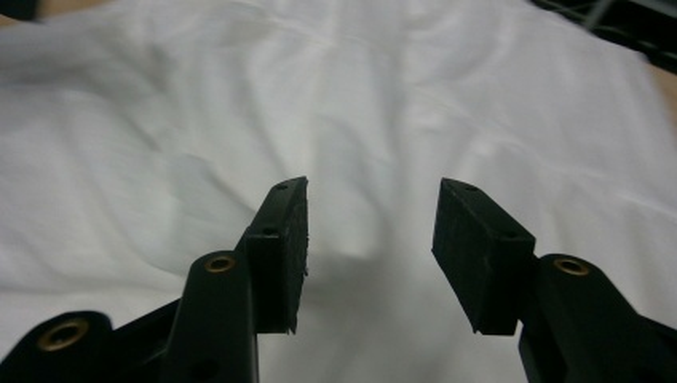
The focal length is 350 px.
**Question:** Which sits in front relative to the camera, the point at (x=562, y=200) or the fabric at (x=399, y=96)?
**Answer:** The point at (x=562, y=200).

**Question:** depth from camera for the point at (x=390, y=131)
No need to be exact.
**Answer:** ~28 centimetres.

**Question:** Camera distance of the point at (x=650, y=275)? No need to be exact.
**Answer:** ~22 centimetres.

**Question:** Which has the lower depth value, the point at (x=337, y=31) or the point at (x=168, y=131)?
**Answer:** The point at (x=168, y=131).

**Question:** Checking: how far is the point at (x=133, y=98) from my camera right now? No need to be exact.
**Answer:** ~27 centimetres.

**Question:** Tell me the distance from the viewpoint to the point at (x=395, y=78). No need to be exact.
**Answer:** ~32 centimetres.

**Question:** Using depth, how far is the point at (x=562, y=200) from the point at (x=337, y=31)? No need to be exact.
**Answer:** ~27 centimetres.

